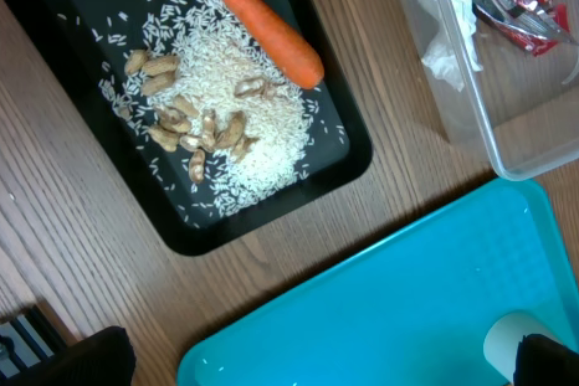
With depth held fixed, what translation aligns the gripper with the teal tray @ (x=353, y=355)?
Adjust 2.9 centimetres to the right and 25.8 centimetres down.
Determine the vertical component, in the gripper camera image, of the carrot @ (x=297, y=61)'s offset from the gripper's pointing line.
Roughly 3.6 centimetres up.
How far should you strafe to line up with the black tray @ (x=195, y=231)?
Approximately 11.6 centimetres to the left.
Would moving the gripper 40 centimetres in its pointing direction leave it still before the black tray @ (x=195, y=231)? Write 1 for yes and 0 for no.
0
Does aligning the hand with the carrot @ (x=297, y=61) involve moving right? Write 1 for yes and 0 for no.
0
